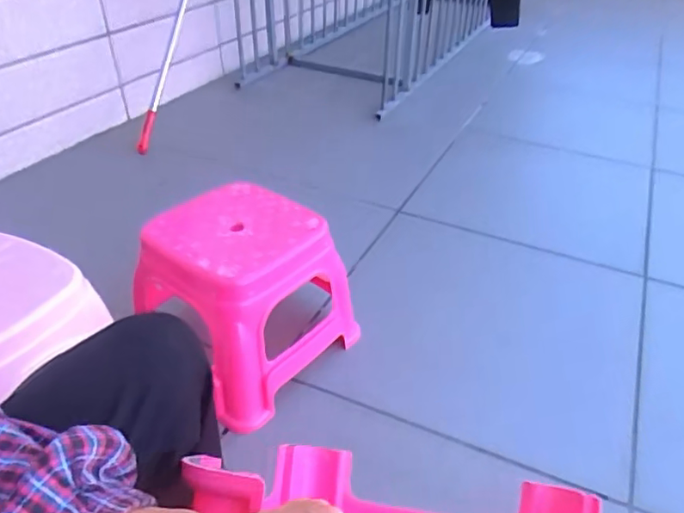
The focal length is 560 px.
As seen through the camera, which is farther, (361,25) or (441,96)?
(361,25)

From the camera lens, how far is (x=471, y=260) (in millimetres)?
1242

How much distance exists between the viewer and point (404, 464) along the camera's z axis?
2.839 ft

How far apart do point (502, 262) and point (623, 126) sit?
79.3cm

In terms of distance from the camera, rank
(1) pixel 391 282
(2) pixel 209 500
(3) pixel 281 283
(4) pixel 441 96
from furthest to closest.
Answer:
(4) pixel 441 96, (1) pixel 391 282, (3) pixel 281 283, (2) pixel 209 500

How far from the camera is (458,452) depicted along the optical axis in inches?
33.38

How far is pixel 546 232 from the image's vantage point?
4.307ft

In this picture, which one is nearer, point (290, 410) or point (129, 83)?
point (290, 410)

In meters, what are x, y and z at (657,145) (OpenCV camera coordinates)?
(0.949, -0.332, 1.624)

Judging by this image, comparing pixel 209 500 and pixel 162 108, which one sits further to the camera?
pixel 162 108

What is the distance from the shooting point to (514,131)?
5.351 ft

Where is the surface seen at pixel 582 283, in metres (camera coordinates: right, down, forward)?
(0.509, 0.057, 1.156)

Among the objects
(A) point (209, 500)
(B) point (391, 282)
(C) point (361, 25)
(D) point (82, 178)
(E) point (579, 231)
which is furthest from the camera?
(C) point (361, 25)

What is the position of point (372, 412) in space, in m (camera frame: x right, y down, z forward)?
(0.050, 0.251, 0.900)

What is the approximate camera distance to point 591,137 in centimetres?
166.7

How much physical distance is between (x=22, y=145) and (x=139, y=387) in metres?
1.229

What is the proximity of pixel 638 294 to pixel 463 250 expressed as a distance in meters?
0.375

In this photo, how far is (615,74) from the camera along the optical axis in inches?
72.00

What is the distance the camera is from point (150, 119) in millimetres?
1548

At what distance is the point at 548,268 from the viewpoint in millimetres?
1204

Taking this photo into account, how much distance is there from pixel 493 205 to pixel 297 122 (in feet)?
2.698

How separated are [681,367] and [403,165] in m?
0.949

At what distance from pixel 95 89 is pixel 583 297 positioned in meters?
1.309
